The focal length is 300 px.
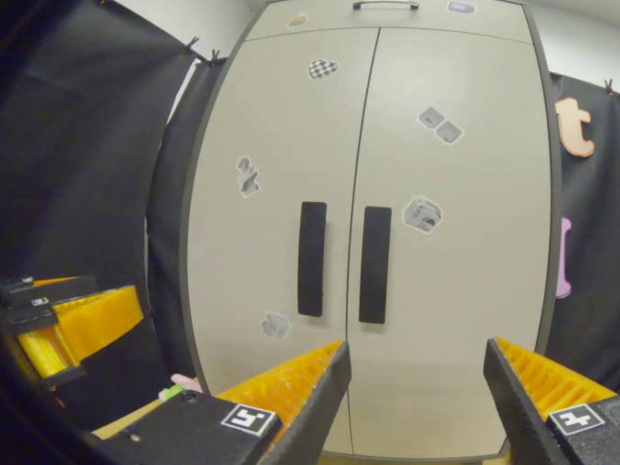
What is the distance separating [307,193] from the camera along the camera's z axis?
1.167ft

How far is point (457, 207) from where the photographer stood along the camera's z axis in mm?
298

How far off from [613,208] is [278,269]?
39.87 inches

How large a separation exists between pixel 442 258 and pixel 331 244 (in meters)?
0.129

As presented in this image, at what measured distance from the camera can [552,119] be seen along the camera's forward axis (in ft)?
0.833

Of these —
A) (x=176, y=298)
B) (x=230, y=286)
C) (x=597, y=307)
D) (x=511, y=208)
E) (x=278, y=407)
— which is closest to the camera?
(x=278, y=407)

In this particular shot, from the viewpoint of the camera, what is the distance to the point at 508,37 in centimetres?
27.7

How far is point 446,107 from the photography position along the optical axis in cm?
30.5

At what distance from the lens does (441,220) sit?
0.303 metres

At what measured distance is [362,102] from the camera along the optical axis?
340 mm

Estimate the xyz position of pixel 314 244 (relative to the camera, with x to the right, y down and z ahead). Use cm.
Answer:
(0.5, 1.5, 33.2)

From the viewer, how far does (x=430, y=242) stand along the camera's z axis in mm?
307

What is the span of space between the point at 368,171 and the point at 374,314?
189mm

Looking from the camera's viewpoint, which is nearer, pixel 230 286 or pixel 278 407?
pixel 278 407

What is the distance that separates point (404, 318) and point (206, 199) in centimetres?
31.9

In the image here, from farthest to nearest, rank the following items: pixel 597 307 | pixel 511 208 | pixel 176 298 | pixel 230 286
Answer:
pixel 176 298 → pixel 597 307 → pixel 230 286 → pixel 511 208

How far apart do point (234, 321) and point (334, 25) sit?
0.528m

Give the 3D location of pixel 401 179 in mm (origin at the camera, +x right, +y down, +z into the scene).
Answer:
(103, -70, 320)

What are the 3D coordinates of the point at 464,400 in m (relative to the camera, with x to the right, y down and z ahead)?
(0.177, 0.255, 0.284)

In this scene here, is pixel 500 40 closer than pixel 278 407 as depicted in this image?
No

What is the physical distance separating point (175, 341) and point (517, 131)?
1.154 metres

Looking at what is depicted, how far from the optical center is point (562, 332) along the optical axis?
0.577m

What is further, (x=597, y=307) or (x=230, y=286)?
(x=597, y=307)
